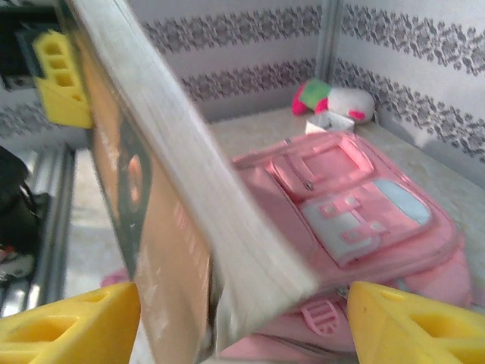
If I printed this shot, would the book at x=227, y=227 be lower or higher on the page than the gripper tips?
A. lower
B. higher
B

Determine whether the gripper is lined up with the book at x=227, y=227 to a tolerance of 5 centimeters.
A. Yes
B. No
A

